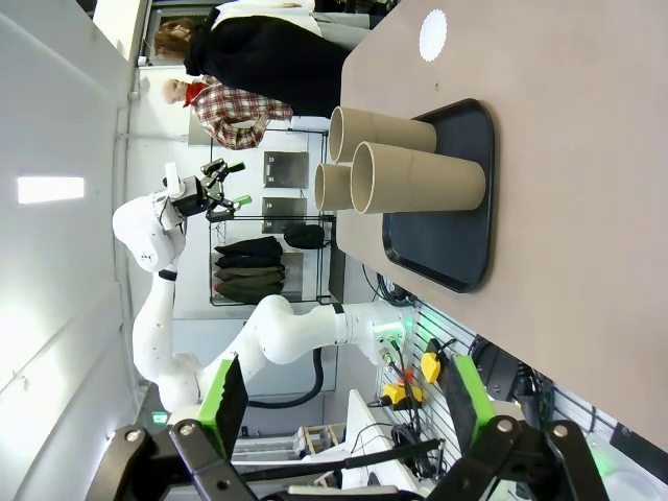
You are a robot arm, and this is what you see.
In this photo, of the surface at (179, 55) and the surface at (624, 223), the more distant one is the surface at (179, 55).
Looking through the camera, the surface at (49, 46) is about 1.87 meters away.
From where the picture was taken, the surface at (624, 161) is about 0.25 meters away.
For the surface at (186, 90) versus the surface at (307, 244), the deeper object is the surface at (307, 244).
